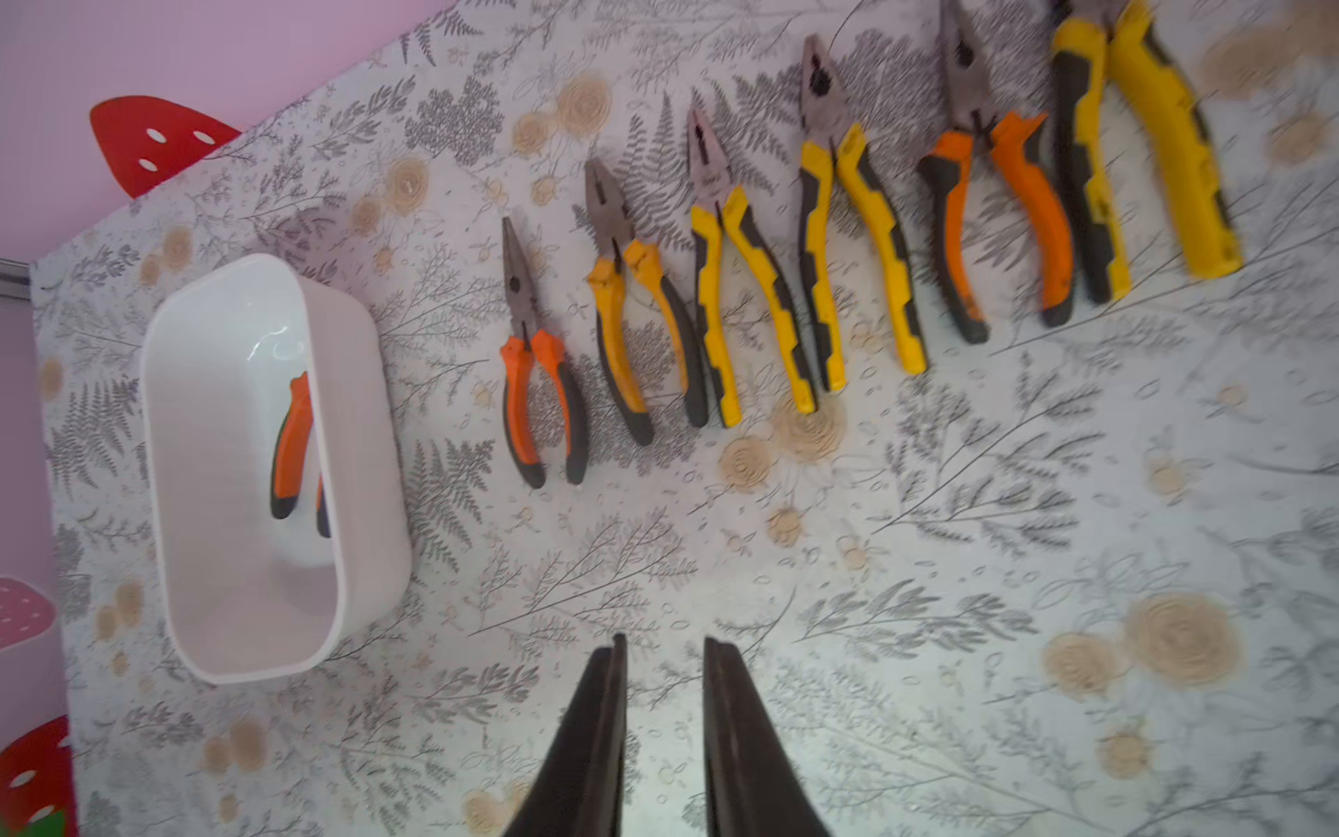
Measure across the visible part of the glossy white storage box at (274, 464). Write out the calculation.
Real size ≈ 17.0 cm
Edge pixels: (150, 482), (395, 447)
Size in the image = √((395 − 150)² + (482 − 447)²) = 247 px
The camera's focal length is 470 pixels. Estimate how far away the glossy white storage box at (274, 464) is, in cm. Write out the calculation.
Depth = focal length × real size ÷ size in the image = 470 × 17.0 ÷ 247 = 32.3 cm
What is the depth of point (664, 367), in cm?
28.9
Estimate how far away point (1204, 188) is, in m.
0.204
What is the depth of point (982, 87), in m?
0.231
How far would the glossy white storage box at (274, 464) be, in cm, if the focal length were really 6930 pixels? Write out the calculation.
Depth = focal length × real size ÷ size in the image = 6930 × 17.0 ÷ 247 = 477.0 cm
